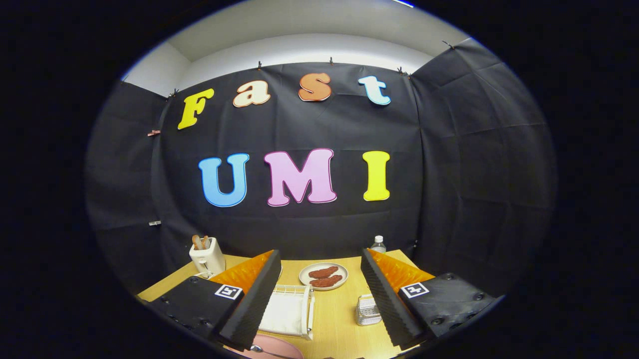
Measure the straight-line distance from the spot at pixel (x=308, y=194) to the toaster @ (x=207, y=256).
The distance is about 57.0 cm.
In terms of distance to the camera, which is greater: the spot at pixel (x=318, y=286) or the spot at pixel (x=388, y=230)?
Looks like the spot at pixel (x=388, y=230).
Depth to the toaster @ (x=207, y=256), please.
The camera is 45.6 cm from the toaster @ (x=207, y=256).
Range to the spot at pixel (x=205, y=153)?
71.7 cm or so.
Say the depth of the spot at pixel (x=340, y=226).
I'd say 81.2 cm.
Estimate how far from the lens the spot at pixel (x=308, y=194) is.
Somewhere near 79.1 cm.
